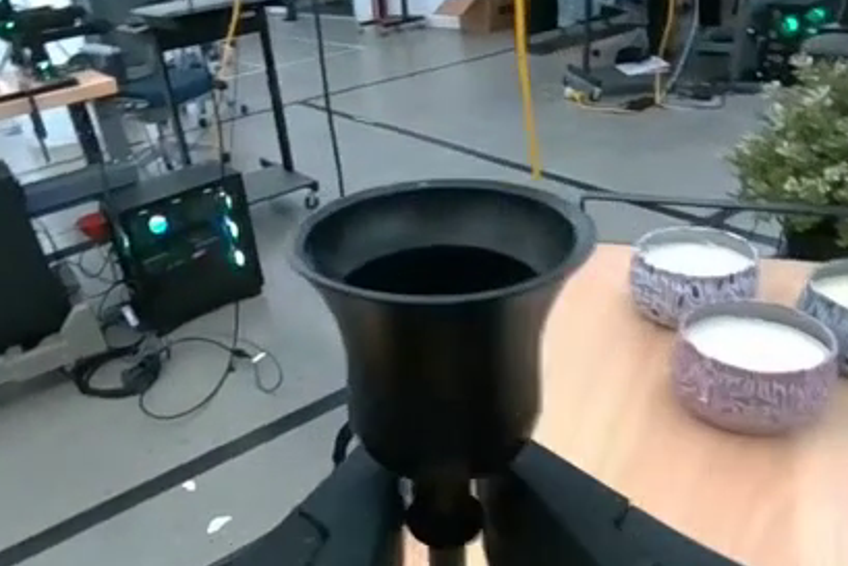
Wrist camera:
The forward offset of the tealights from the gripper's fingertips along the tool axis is 15 cm.
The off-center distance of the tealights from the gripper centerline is 15 cm right.
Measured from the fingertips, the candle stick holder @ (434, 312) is 4 cm away.
